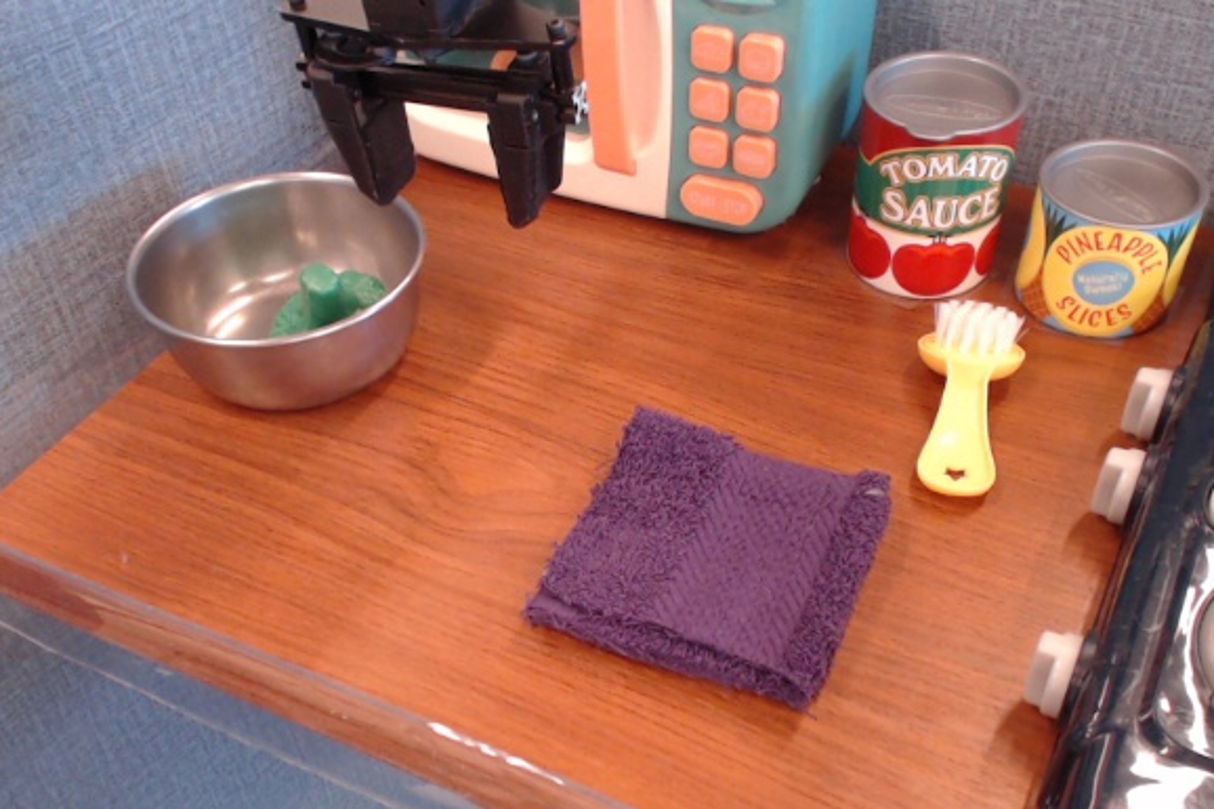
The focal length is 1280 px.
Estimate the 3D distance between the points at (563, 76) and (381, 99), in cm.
6.9
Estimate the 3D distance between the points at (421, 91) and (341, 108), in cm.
2.8
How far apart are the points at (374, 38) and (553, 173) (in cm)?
7.2
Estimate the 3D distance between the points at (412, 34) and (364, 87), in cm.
3.8
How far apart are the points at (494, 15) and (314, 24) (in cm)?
6.0
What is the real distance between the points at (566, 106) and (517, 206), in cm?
4.1
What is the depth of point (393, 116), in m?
0.44
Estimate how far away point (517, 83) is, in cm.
39.2
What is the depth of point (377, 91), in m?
0.42
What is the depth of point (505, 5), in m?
0.40
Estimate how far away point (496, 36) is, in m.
0.38
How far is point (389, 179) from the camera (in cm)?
44.5
